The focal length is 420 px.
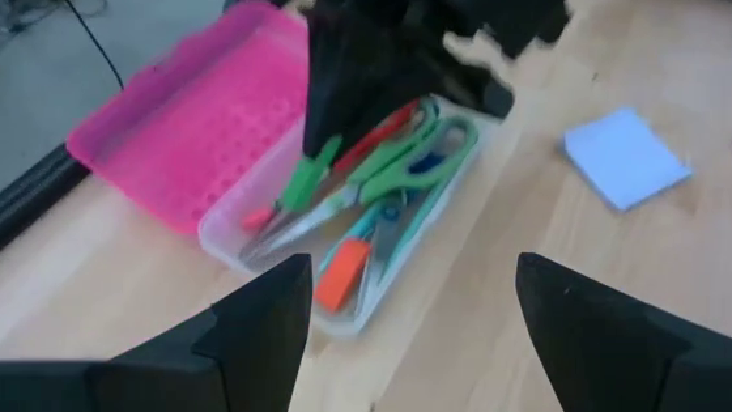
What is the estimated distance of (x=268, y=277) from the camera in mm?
91

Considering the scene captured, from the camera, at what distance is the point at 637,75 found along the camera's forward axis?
39.0 centimetres

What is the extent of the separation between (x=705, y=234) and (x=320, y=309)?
28.1cm

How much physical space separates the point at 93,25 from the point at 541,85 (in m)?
2.230

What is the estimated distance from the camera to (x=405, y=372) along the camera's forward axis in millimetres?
263

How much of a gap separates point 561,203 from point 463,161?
89 mm

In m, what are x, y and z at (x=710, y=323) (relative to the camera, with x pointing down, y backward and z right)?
(0.076, -0.266, 0.223)

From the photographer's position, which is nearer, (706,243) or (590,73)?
(706,243)

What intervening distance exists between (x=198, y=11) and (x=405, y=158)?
204.1cm

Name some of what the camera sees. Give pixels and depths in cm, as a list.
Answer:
- orange-red eraser (340, 279): 28.2 cm

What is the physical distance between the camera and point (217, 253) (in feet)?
0.910

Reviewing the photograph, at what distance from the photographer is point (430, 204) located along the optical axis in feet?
0.947

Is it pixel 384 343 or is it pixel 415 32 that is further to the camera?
pixel 384 343

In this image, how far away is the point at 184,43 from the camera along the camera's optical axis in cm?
37.5

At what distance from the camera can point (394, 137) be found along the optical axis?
1.051 feet

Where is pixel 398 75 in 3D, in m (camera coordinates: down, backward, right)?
(-0.070, -0.224, 0.017)

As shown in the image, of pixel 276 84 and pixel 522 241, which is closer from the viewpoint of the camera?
pixel 522 241

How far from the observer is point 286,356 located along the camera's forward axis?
8.7 centimetres
